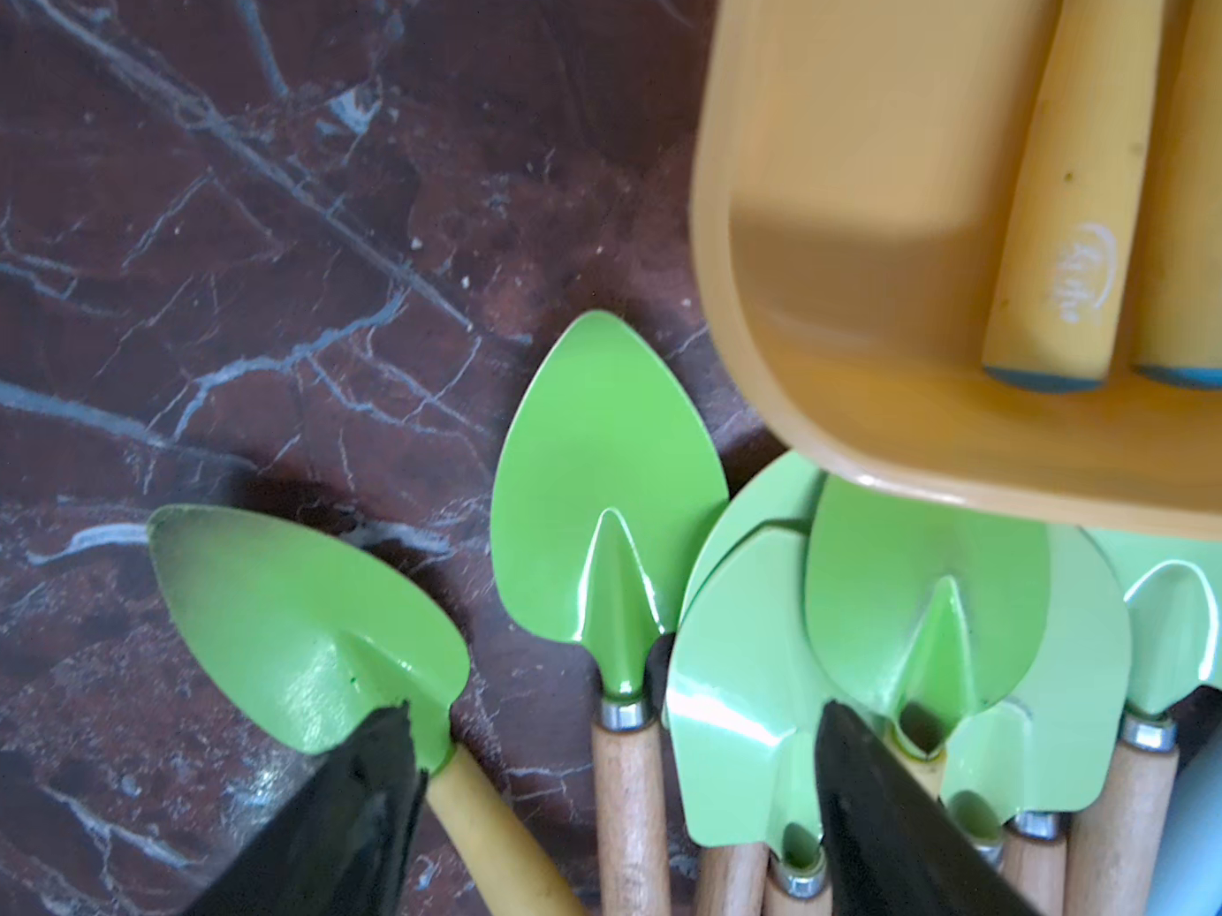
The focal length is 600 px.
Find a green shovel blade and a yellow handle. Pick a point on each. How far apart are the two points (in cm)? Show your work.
Green shovel blade: at (310, 630), depth ≈ 18.4 cm
Yellow handle: at (528, 898), depth ≈ 19.5 cm
Difference in the image plane ≈ 10.9 cm
Depth difference = 19.5 − 18.4 = 1.1 cm
Distance = √(difference in the image plane² + depth difference²) = √(10.9² + 1.1²) = 11.0 cm
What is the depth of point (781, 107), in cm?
14.9
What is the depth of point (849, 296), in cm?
16.2
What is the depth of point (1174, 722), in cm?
18.9
